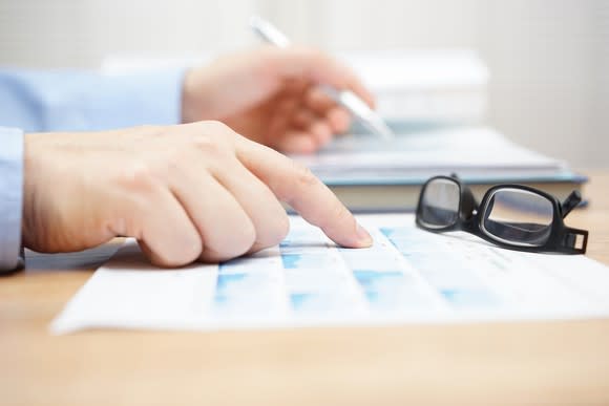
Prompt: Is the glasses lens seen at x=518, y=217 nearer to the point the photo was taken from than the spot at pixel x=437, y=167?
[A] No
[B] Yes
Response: B

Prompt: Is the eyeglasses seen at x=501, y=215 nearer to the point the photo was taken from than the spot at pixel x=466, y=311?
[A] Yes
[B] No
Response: B

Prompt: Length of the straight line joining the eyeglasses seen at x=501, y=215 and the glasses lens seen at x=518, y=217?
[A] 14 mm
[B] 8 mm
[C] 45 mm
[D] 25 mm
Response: D

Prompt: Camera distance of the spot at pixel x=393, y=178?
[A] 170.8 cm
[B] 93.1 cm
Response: B

